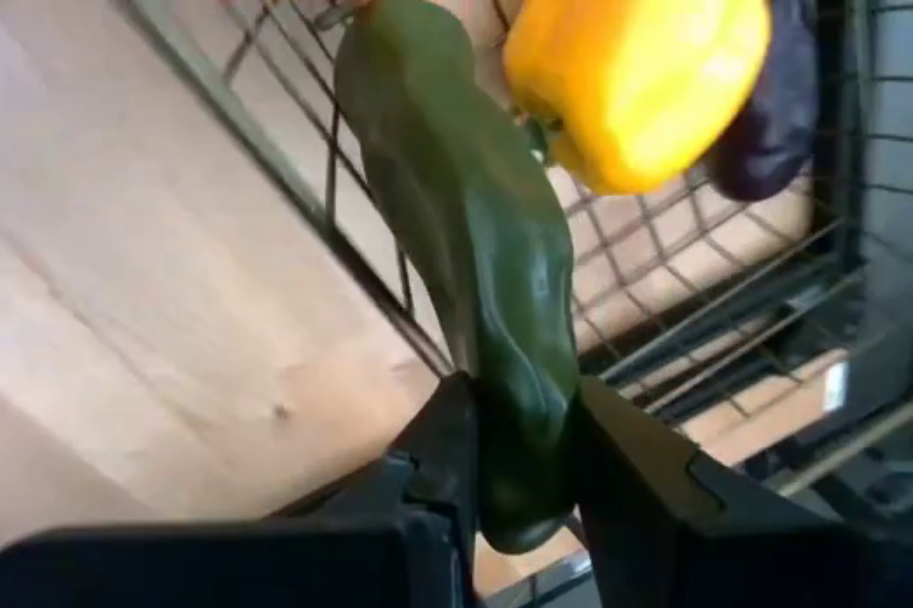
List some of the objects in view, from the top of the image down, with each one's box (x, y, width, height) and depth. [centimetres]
1. yellow bell pepper: [504, 0, 267, 194], 17.3 cm
2. purple eggplant: [703, 0, 116, 201], 23.1 cm

